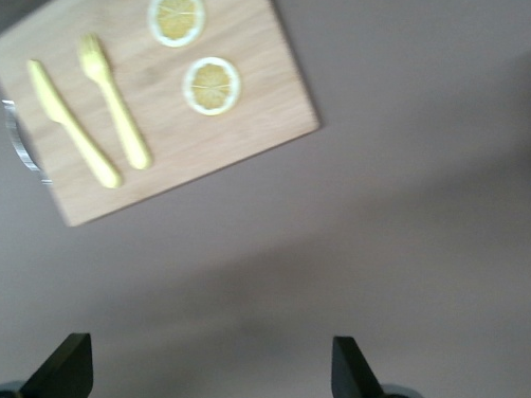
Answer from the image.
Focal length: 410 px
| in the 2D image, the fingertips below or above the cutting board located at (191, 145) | below |
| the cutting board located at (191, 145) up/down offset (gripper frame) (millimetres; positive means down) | -81 |
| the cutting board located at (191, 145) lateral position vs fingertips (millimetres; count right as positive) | -42 |
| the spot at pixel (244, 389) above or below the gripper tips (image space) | below |
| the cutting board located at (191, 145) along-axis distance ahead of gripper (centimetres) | 30 |
